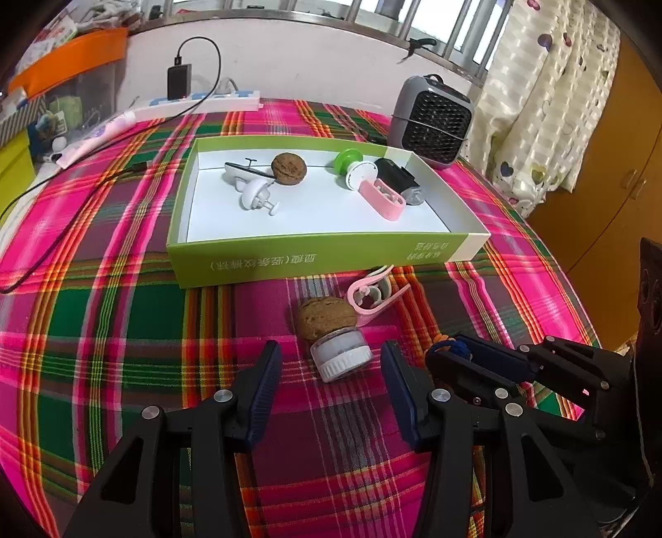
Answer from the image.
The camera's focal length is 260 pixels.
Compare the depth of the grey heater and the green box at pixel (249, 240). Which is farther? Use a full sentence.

Of the grey heater and the green box at pixel (249, 240), the one farther from the camera is the grey heater.

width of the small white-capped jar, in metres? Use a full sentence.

Width-wise, the small white-capped jar comes in at 0.025 meters.

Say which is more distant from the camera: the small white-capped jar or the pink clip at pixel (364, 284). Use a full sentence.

In this photo, of the small white-capped jar and the pink clip at pixel (364, 284), the more distant one is the pink clip.

